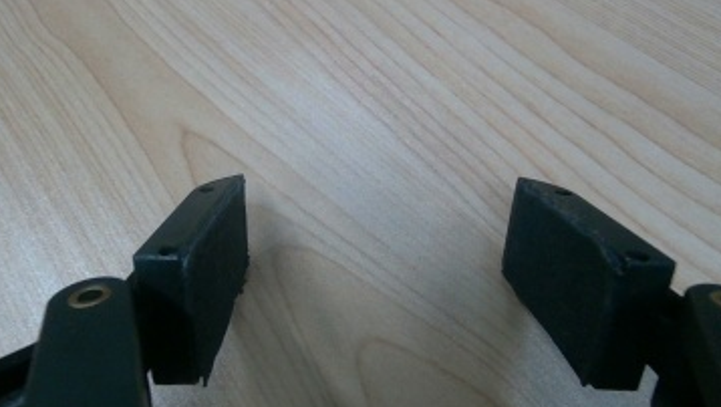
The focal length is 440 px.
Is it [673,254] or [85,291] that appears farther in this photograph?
[673,254]

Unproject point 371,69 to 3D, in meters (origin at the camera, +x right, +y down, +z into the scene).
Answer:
(0.003, -0.043, 0.139)

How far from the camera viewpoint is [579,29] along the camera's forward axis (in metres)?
0.152

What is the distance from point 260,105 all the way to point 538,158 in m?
0.082

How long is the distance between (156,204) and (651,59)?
16.0 cm

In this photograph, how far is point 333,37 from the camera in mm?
145

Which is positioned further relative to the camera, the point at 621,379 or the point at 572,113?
the point at 572,113

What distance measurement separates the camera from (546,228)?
0.082 metres

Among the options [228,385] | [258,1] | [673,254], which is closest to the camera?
[228,385]

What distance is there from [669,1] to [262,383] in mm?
185

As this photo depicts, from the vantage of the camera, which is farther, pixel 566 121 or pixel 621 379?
pixel 566 121

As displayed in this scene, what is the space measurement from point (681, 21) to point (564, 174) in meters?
0.084

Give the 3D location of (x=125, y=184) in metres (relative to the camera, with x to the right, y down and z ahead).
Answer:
(-0.064, -0.005, 0.115)

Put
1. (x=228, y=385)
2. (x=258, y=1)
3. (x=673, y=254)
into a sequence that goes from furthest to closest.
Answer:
(x=258, y=1), (x=673, y=254), (x=228, y=385)

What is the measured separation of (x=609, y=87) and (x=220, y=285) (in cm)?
13.1

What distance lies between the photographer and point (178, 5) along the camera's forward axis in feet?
0.490

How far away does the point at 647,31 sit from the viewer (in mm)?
153

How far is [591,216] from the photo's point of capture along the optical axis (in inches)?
3.00

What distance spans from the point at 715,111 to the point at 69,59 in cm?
20.3

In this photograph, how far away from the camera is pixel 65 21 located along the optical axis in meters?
0.143

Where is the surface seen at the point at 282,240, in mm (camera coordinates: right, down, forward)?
(-20, 9, 110)

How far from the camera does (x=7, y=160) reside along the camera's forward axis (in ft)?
0.381

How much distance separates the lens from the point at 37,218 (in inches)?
4.29
